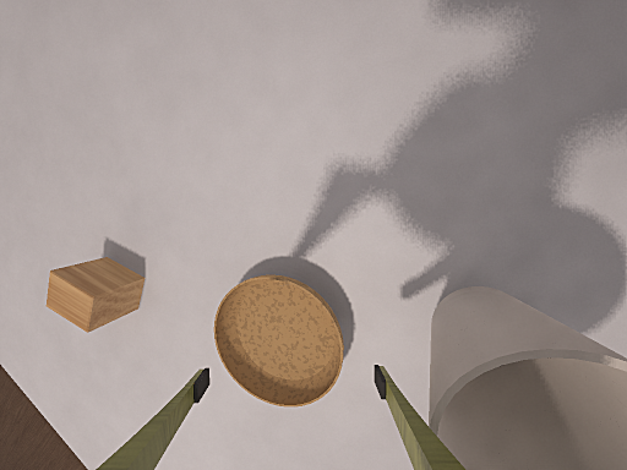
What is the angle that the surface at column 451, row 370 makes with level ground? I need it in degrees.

82

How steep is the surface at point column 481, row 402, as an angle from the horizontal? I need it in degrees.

82

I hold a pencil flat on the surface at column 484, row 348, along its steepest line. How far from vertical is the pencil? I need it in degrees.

8

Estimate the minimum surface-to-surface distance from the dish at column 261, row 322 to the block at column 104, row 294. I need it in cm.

9.1

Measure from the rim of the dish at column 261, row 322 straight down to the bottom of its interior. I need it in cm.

1.8

